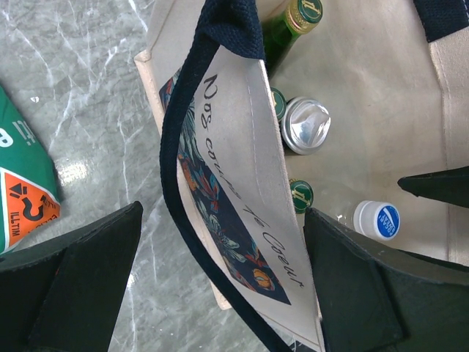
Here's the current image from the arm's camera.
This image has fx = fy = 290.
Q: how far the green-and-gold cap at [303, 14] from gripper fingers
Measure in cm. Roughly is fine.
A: ~17 centimeters
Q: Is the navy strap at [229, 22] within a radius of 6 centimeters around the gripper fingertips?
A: No
